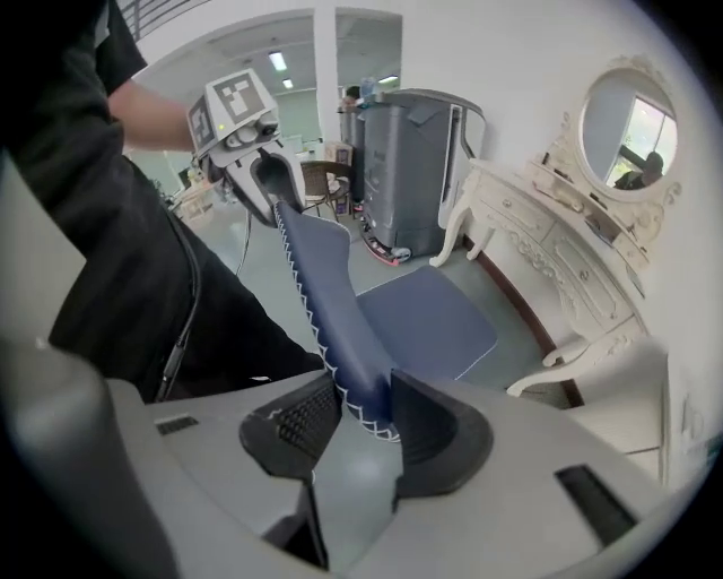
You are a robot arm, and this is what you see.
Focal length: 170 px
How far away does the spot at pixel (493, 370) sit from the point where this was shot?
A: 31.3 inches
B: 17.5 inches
A: 31.3 inches

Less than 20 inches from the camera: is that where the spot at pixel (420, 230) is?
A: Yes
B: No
B: No

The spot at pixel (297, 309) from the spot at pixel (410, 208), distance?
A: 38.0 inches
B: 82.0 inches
A: 38.0 inches

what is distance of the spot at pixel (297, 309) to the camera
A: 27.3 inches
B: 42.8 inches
B: 42.8 inches

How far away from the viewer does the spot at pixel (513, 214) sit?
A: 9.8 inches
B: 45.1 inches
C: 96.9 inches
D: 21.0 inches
D: 21.0 inches

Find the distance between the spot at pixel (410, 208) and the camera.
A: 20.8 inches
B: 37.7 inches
B: 37.7 inches

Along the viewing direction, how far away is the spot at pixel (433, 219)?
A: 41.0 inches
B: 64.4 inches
A: 41.0 inches

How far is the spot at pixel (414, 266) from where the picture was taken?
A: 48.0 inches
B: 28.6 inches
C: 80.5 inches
A: 48.0 inches

